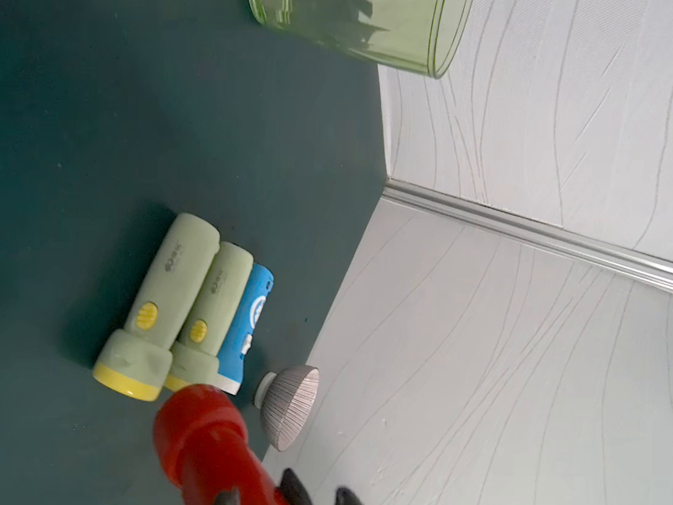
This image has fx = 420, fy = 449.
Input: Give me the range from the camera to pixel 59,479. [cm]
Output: I'd estimate 26.1 cm.
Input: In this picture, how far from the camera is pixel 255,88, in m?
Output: 0.341 m.
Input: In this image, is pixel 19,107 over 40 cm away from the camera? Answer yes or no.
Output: No.
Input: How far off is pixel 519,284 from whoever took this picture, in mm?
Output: 773 mm.
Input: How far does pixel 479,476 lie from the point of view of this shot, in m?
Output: The camera is 0.665 m from pixel 479,476.
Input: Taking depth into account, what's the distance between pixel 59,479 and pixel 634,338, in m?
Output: About 0.805 m, straight-line.
